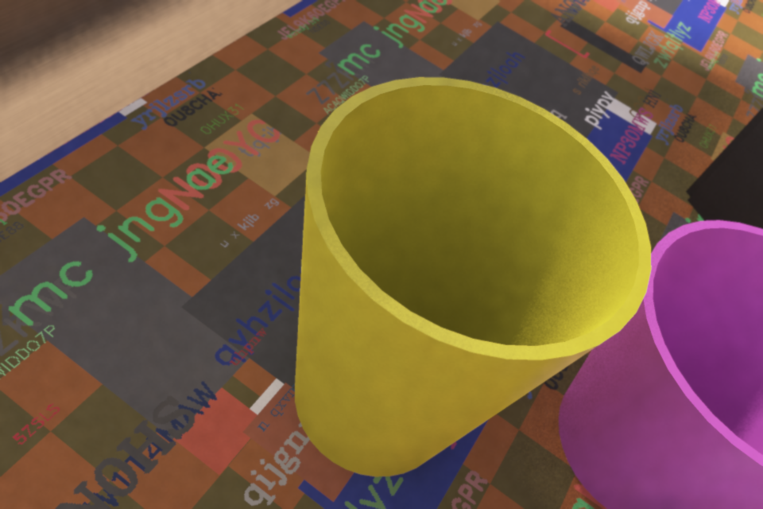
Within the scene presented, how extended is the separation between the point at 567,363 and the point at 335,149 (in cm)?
7.1

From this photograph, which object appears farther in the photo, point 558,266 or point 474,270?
point 474,270

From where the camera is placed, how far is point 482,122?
17.8cm

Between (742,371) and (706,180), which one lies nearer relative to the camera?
(742,371)

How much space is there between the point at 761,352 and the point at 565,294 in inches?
4.00

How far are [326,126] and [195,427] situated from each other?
0.115 metres

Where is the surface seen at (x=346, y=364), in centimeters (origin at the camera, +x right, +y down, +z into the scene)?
(-0.8, 2.6, 15.5)

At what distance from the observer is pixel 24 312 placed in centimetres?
22.0

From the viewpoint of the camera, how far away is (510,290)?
0.660 ft

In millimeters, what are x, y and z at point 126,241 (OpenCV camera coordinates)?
(-95, -5, 246)

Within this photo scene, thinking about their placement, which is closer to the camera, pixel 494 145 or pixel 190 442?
pixel 494 145

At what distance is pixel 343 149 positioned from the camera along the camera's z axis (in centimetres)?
16.2

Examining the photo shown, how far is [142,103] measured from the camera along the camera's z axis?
0.945 ft

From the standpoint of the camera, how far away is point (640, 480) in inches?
7.95

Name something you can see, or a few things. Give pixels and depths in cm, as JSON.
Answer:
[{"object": "cup", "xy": [458, 255], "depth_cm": 21.1}]

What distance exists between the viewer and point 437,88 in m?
0.169

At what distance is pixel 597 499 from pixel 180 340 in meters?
0.155

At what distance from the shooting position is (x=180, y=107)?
0.292 metres
